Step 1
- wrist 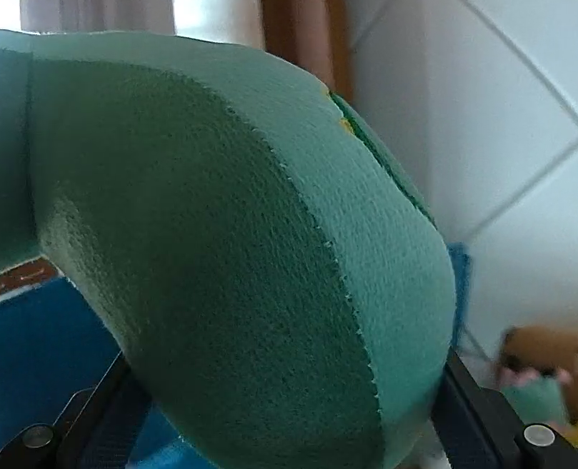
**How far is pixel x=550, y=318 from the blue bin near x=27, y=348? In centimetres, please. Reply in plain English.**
The direct distance between pixel x=550, y=318 and the blue bin near x=27, y=348 works out to 80.6 centimeters.

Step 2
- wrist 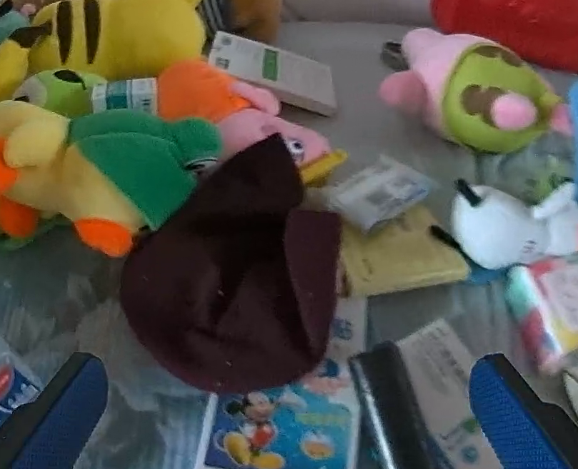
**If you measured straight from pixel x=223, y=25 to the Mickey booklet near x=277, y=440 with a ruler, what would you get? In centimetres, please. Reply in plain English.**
From pixel x=223, y=25 to the Mickey booklet near x=277, y=440 it is 53.9 centimeters.

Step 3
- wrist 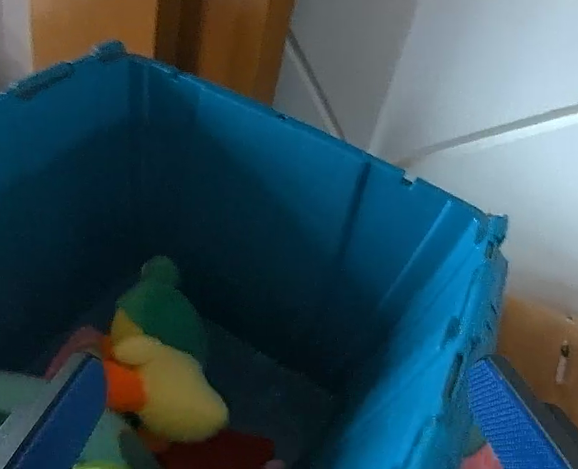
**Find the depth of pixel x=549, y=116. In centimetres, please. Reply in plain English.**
The camera is separated from pixel x=549, y=116 by 42.2 centimeters.

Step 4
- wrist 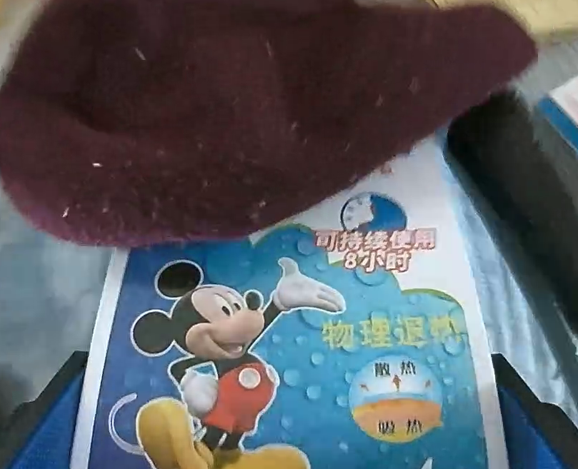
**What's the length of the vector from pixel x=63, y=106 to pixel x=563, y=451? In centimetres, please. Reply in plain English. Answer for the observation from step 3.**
The direct distance between pixel x=63, y=106 and pixel x=563, y=451 works out to 41.3 centimeters.

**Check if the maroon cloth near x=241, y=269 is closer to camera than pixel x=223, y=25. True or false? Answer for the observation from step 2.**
true

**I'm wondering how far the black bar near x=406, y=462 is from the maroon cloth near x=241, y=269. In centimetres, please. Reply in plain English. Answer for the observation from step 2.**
Straight-line distance, the maroon cloth near x=241, y=269 to the black bar near x=406, y=462: 16.9 centimeters.

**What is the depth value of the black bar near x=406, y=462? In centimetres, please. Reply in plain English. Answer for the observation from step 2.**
The black bar near x=406, y=462 is at a depth of 23.0 centimeters.

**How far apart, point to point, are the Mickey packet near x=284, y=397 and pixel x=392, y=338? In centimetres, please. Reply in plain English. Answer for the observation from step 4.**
Measured in 3D, the distance from the Mickey packet near x=284, y=397 to pixel x=392, y=338 is 2.8 centimeters.

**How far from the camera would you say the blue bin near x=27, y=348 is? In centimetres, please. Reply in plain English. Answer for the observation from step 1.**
From where the picture was taken, the blue bin near x=27, y=348 is about 50.9 centimeters away.

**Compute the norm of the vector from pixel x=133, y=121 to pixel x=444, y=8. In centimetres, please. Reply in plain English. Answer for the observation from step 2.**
The real-world distance between pixel x=133, y=121 and pixel x=444, y=8 is approximately 55.2 centimeters.

